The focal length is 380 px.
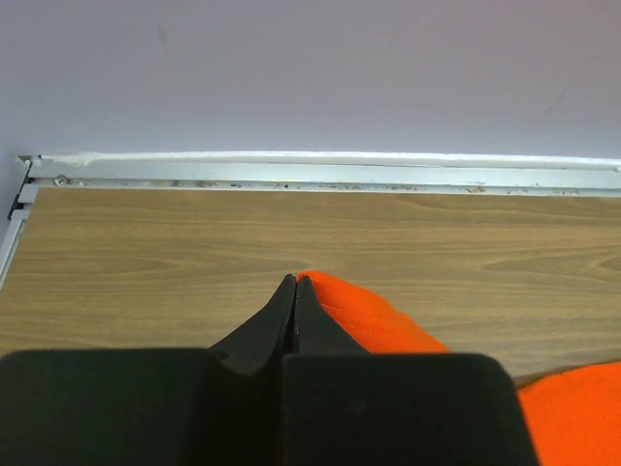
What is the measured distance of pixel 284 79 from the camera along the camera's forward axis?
0.961ft

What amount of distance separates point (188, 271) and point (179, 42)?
0.18 m

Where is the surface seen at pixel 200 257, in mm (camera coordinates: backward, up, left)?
(-327, -17, 98)

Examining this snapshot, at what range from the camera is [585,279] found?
0.31 metres

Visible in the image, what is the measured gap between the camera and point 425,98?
305 mm

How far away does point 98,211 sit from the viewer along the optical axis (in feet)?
1.14

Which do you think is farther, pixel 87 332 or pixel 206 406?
pixel 87 332

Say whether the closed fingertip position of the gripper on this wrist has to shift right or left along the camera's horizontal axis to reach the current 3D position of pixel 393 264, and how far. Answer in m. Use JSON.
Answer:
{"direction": "right", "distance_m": 0.073}

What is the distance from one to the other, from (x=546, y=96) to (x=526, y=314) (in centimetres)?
17.3

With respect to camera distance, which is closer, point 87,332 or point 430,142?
point 87,332

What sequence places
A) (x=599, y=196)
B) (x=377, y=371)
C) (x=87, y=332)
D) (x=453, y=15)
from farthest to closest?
(x=599, y=196)
(x=87, y=332)
(x=453, y=15)
(x=377, y=371)

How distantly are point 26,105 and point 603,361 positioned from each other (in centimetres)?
51.9

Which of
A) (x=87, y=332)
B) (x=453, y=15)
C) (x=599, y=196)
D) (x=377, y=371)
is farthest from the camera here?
(x=599, y=196)

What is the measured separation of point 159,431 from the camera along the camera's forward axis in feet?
0.10

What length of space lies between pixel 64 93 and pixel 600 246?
0.47m

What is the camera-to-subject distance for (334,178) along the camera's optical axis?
1.194 feet

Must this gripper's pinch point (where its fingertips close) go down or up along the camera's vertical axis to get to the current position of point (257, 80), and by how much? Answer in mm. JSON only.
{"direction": "up", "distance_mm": 140}

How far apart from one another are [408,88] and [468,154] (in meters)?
0.11

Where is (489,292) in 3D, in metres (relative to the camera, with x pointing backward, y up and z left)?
(-0.309, -0.044, -0.144)

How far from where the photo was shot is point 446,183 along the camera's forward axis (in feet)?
1.18

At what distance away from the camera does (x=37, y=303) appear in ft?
1.03

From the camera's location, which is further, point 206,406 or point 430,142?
point 430,142

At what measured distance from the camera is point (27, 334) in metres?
0.30

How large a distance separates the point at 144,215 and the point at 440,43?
28.0 cm

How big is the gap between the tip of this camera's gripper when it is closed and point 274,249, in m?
0.18

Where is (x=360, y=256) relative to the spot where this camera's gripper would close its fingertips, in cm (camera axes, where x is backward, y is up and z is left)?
(-17.5, 0.1, -4.6)

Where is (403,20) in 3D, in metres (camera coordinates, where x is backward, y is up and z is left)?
(-0.245, 0.141, -0.058)
